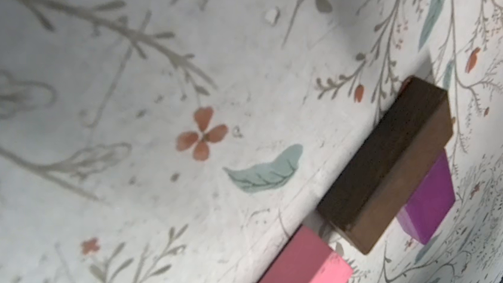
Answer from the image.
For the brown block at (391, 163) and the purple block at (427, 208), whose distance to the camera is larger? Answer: the purple block
